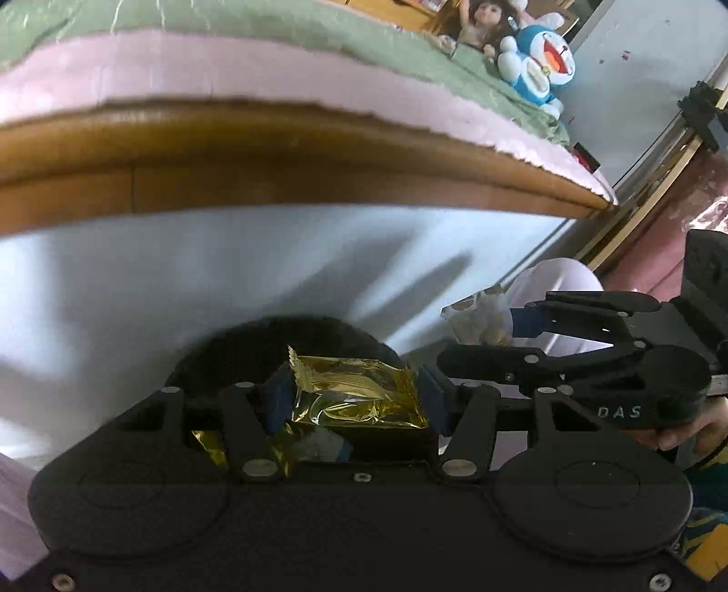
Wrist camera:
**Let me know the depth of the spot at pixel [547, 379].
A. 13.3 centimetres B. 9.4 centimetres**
A

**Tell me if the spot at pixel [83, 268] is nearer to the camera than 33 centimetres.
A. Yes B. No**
A

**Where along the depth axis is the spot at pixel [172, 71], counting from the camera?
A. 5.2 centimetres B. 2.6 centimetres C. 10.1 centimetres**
C

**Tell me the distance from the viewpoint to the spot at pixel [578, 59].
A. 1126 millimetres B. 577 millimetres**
B

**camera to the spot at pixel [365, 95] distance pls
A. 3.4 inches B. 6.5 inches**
B

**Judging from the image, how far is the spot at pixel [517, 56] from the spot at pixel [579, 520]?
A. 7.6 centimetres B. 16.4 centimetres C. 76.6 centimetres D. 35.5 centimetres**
C

